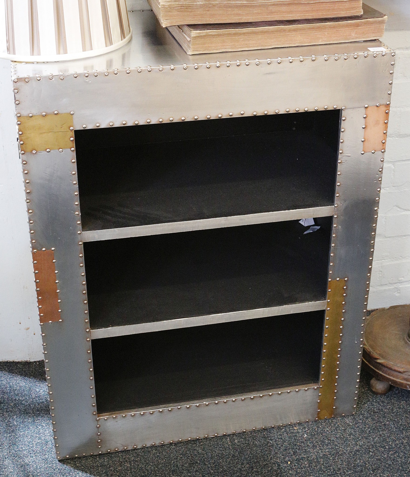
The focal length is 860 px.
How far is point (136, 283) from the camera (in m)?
2.105
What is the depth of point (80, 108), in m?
1.727
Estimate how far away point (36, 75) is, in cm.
168.3
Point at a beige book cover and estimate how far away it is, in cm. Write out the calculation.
Pixel: (278, 33)
Edges: (175, 38), (385, 23)
Span in the image = sqrt((385 - 175)**2 + (38 - 23)**2) = 211 px
Physical span ~ 43.5 cm
Distance = focal length * physical span / span in the image = 860 * 43.5 / 211 = 177.3 cm
